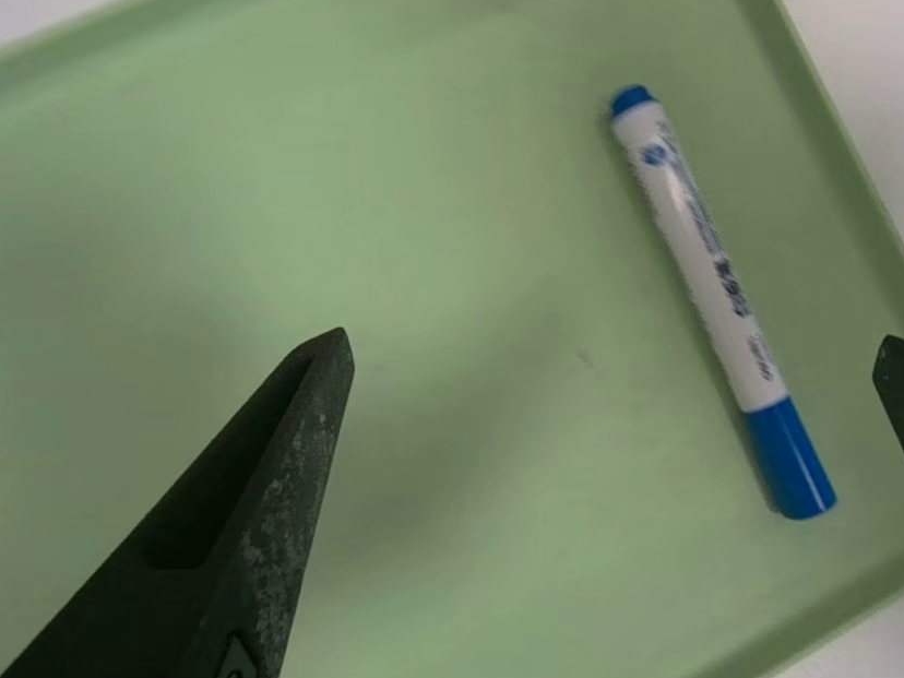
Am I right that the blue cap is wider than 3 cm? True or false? False.
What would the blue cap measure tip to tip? 3.8 cm.
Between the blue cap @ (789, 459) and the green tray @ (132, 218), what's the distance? 21.4 cm.
